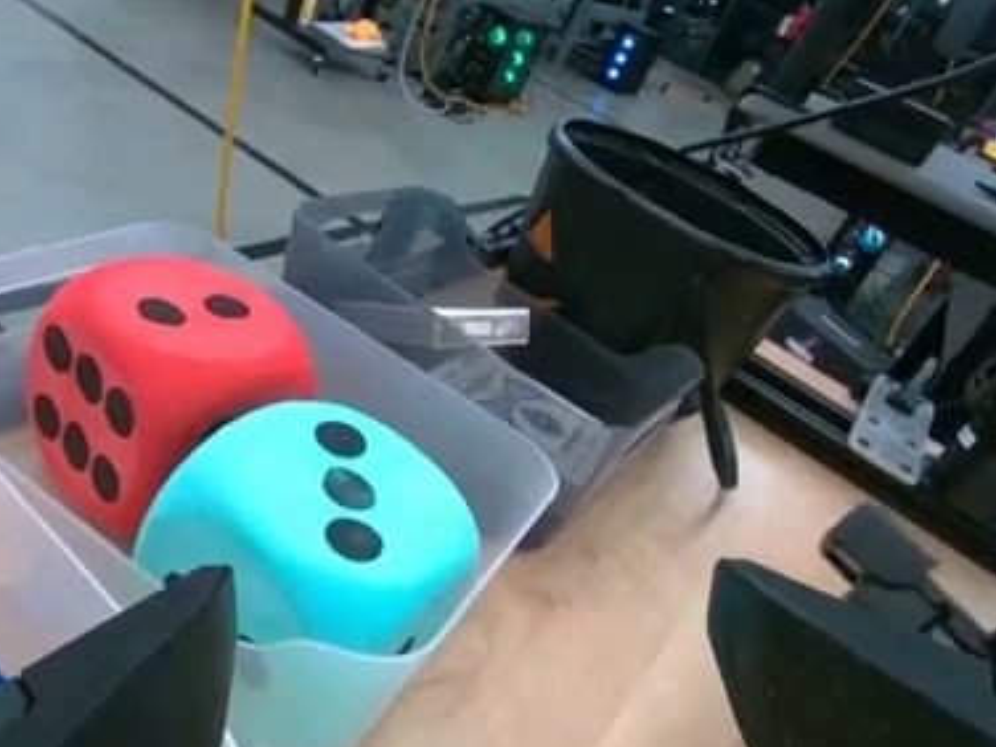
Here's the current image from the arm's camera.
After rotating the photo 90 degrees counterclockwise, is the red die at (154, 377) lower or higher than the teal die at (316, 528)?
lower
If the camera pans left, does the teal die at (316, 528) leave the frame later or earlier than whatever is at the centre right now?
later
